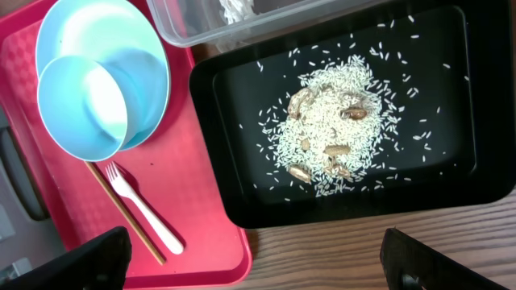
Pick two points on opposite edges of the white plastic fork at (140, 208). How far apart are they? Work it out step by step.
True span ≈ 15.6 cm
Edge pixels: (106, 168), (179, 254)
Span in the image = √((179 - 106)² + (254 - 168)²) = 113 px
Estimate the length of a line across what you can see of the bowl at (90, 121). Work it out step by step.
True span ≈ 12.0 cm
Edge pixels: (39, 79), (131, 139)
Span in the image = √((131 - 39)² + (139 - 79)²) = 110 px
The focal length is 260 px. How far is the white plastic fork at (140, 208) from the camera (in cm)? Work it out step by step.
Distance from the camera = focal length · true span / span in the image = 260 · 15.6 / 113 = 35.9 cm
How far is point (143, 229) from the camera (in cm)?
37.3
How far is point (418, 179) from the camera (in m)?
0.272
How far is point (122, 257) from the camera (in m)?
0.089
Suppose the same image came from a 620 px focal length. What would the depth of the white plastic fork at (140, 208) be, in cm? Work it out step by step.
Distance from the camera = focal length · true span / span in the image = 620 · 15.6 / 113 = 85.6 cm
